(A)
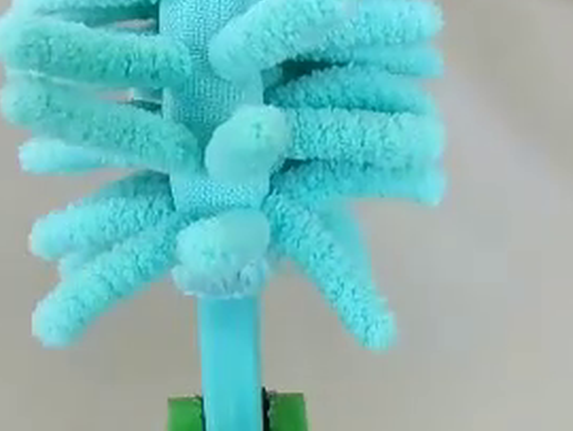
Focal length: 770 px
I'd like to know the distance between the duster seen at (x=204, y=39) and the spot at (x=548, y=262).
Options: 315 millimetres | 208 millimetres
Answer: 315 millimetres
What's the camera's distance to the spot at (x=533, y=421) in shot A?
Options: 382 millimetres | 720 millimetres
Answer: 382 millimetres
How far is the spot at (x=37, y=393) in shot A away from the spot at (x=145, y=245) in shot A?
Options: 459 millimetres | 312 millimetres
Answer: 312 millimetres
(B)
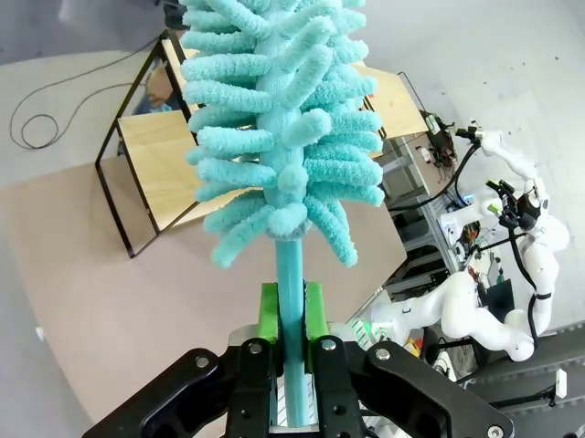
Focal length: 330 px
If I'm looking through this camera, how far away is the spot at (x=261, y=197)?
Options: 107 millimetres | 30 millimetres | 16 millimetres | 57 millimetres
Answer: 107 millimetres
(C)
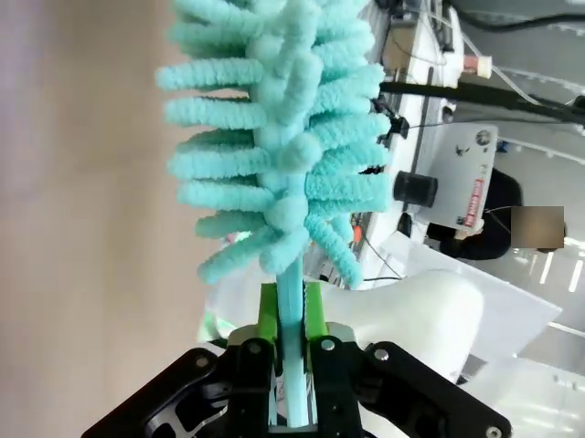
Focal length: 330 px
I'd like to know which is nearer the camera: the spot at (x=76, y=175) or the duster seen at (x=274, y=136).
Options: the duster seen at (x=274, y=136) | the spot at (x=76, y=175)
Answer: the duster seen at (x=274, y=136)
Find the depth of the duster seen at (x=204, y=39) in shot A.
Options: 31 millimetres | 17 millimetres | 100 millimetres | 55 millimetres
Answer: 100 millimetres
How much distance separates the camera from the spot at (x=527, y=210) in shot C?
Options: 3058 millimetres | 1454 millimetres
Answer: 1454 millimetres
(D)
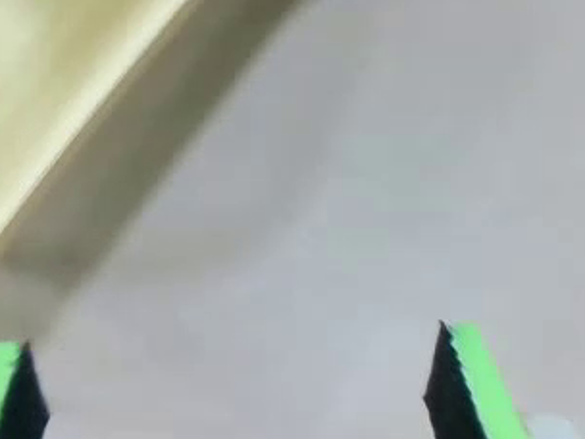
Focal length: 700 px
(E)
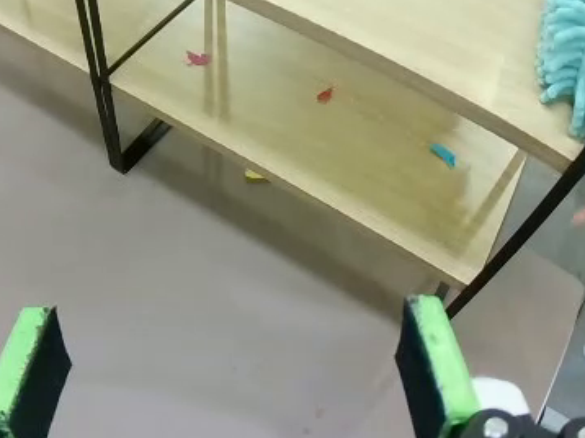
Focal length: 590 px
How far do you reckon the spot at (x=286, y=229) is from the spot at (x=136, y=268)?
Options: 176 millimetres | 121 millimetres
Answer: 176 millimetres
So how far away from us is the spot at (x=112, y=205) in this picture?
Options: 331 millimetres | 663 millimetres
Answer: 663 millimetres
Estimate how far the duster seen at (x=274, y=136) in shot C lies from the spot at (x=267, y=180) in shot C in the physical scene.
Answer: 14 millimetres
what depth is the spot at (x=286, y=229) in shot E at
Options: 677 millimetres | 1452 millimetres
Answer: 677 millimetres
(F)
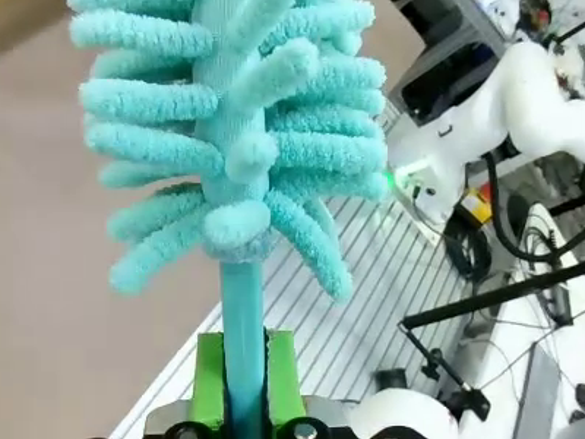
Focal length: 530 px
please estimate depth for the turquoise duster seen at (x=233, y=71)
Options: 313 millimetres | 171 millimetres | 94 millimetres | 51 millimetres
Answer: 94 millimetres
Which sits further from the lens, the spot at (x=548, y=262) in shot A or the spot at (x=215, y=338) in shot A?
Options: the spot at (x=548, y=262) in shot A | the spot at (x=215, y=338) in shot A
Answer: the spot at (x=548, y=262) in shot A
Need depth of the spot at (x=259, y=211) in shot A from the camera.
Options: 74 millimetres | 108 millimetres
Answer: 108 millimetres
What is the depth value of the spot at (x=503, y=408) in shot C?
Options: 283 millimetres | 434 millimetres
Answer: 283 millimetres
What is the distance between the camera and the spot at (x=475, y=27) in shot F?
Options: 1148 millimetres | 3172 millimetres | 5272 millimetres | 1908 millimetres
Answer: 1908 millimetres
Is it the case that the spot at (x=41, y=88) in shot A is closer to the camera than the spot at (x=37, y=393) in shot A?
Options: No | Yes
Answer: Yes
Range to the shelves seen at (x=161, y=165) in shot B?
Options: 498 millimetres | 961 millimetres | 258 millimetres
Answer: 498 millimetres
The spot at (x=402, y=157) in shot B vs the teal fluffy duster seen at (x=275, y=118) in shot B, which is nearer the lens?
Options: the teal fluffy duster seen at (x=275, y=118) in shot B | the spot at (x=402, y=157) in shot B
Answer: the teal fluffy duster seen at (x=275, y=118) in shot B
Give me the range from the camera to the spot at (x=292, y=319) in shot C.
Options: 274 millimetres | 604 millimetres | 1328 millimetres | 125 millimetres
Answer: 125 millimetres
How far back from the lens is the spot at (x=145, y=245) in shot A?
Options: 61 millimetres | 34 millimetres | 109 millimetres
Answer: 109 millimetres
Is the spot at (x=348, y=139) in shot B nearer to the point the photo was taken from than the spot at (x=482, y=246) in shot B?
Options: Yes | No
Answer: Yes
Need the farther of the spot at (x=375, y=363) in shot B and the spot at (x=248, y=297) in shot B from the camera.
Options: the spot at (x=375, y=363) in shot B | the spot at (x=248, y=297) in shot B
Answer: the spot at (x=248, y=297) in shot B
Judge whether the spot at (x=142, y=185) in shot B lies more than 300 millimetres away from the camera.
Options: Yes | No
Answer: Yes
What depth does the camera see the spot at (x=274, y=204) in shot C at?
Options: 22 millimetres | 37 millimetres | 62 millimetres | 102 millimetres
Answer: 102 millimetres
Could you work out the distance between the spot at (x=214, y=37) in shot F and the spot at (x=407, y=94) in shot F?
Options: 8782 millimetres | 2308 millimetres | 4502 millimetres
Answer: 2308 millimetres
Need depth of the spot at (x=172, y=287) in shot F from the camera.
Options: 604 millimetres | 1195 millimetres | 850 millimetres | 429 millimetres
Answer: 604 millimetres
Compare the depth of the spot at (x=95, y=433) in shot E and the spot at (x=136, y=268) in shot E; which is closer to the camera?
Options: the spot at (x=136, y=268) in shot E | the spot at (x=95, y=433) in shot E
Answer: the spot at (x=95, y=433) in shot E
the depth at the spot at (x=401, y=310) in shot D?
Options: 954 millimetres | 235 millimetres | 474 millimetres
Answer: 474 millimetres
